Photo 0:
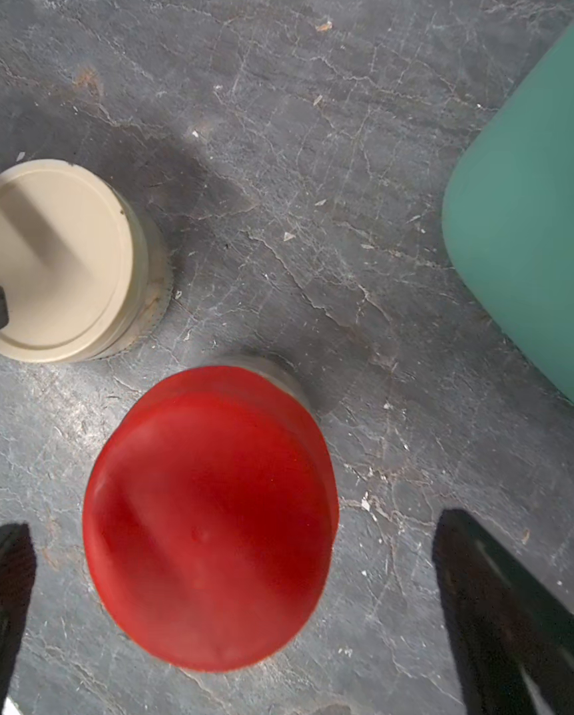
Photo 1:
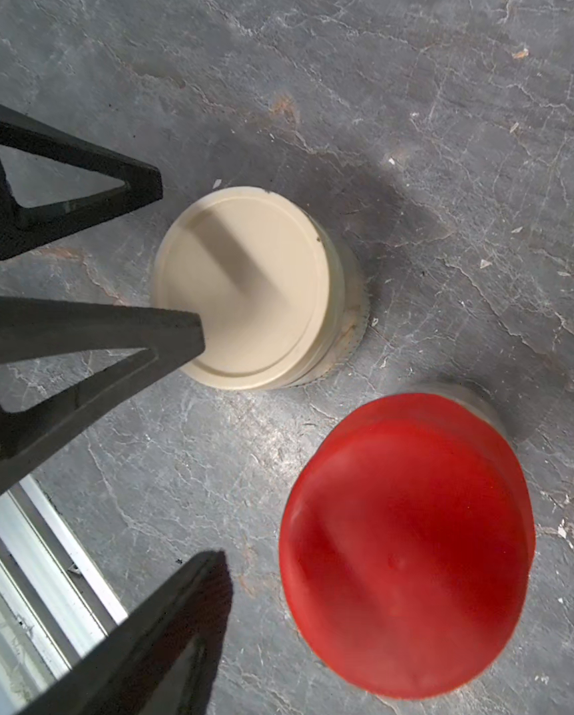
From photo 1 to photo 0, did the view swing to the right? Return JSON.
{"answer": "yes"}

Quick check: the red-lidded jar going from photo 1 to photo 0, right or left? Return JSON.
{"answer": "left"}

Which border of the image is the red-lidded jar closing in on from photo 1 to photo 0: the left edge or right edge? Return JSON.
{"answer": "left edge"}

